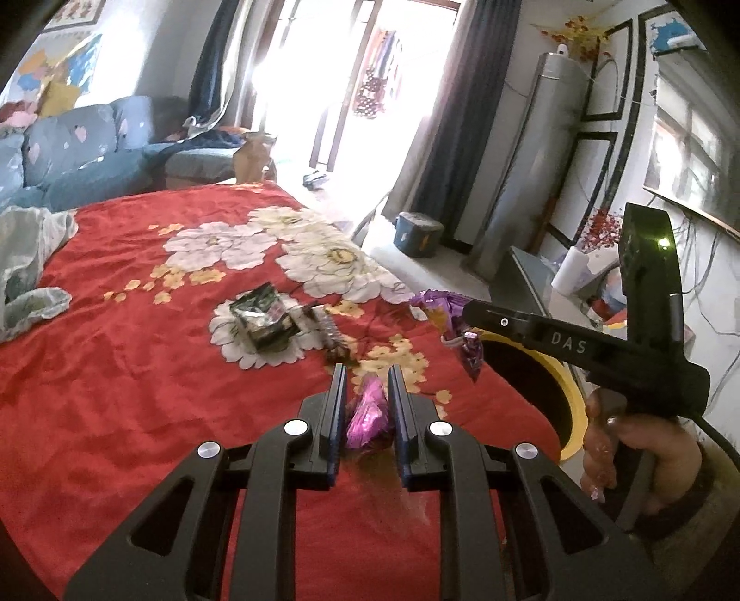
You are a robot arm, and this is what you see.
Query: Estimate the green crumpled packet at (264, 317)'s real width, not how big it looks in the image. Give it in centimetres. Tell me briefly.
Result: The green crumpled packet at (264, 317) measures 4.8 cm across.
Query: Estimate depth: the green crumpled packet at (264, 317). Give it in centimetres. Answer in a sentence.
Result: From where the picture was taken, the green crumpled packet at (264, 317) is about 24.7 cm away.
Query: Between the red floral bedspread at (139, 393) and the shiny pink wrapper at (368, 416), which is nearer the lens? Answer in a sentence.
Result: Of the shiny pink wrapper at (368, 416) and the red floral bedspread at (139, 393), nearest the camera position is the shiny pink wrapper.
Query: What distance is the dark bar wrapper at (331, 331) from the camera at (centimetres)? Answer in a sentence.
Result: The z-distance from the camera to the dark bar wrapper at (331, 331) is 25.7 cm.
